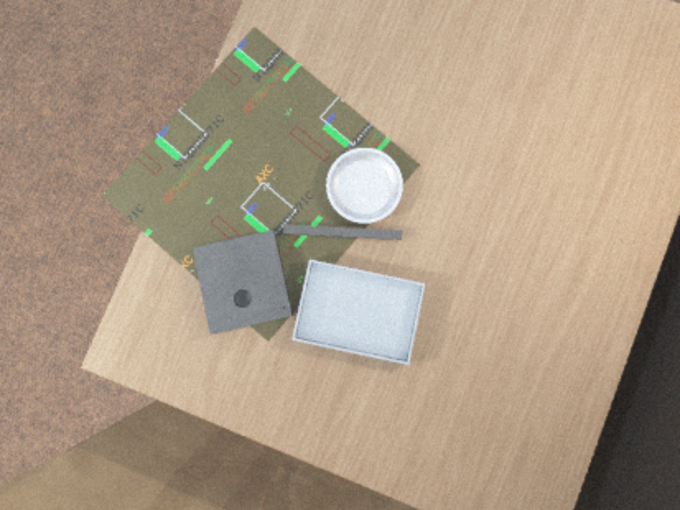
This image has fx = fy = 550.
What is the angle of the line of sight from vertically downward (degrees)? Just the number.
4

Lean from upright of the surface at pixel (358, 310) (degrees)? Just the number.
90

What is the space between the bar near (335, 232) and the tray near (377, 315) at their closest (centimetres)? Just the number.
3.8

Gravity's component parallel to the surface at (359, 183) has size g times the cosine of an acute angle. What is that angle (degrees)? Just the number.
90

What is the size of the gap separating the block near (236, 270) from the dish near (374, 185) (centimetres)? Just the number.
9.6

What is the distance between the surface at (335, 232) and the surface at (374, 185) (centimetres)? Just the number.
9.7

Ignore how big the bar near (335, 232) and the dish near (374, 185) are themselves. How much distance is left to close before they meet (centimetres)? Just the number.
0.9

